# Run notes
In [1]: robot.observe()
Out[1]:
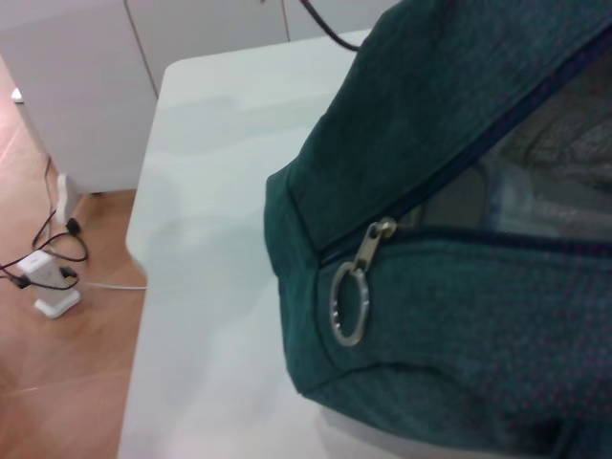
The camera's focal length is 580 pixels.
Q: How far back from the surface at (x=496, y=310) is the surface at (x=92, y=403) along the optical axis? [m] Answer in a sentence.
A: The distance from the camera to the surface at (x=92, y=403) exceeds that to the surface at (x=496, y=310) by 1.1 m.
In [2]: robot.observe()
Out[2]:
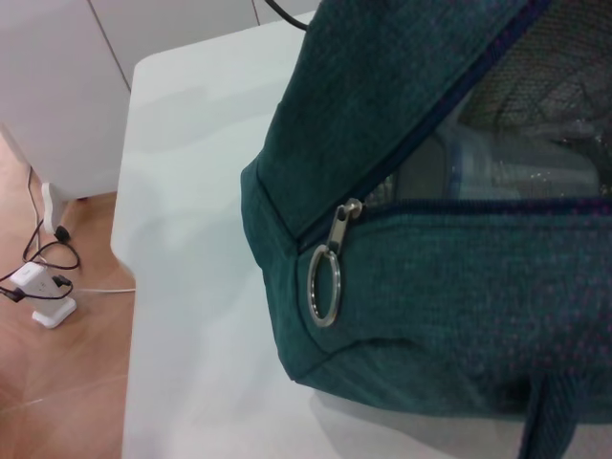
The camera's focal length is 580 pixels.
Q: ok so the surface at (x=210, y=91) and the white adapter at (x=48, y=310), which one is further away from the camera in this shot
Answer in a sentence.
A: Of the surface at (x=210, y=91) and the white adapter at (x=48, y=310), the camera is farther from the white adapter at (x=48, y=310).
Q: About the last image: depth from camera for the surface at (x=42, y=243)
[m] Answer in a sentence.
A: From where the picture was taken, the surface at (x=42, y=243) is about 1.7 m away.
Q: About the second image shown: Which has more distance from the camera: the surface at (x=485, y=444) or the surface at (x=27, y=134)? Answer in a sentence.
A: Depth comparison of the surface at (x=27, y=134) and the surface at (x=485, y=444): the farther is the surface at (x=27, y=134).
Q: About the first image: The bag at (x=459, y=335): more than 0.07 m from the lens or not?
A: Yes.
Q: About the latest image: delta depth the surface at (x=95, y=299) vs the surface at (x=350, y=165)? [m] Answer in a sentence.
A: How much farther the surface at (x=95, y=299) is than the surface at (x=350, y=165) from the camera: 1.3 m.
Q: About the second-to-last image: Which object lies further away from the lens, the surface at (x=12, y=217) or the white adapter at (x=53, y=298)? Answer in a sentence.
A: Between the surface at (x=12, y=217) and the white adapter at (x=53, y=298), the greater distance from the camera belongs to the surface at (x=12, y=217).
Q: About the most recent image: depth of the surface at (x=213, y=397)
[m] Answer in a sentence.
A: The distance from the camera to the surface at (x=213, y=397) is 0.3 m.
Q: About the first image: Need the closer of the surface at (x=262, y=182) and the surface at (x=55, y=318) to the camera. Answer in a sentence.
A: Of the surface at (x=262, y=182) and the surface at (x=55, y=318), the one in front from the camera's view is the surface at (x=262, y=182).
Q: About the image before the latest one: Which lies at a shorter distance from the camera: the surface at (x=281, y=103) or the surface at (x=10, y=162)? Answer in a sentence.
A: The surface at (x=281, y=103) and the surface at (x=10, y=162) differ in depth, and the closer of them is the surface at (x=281, y=103).
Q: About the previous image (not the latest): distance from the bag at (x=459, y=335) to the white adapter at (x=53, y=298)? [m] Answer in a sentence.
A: The bag at (x=459, y=335) and the white adapter at (x=53, y=298) are 1.5 m apart.
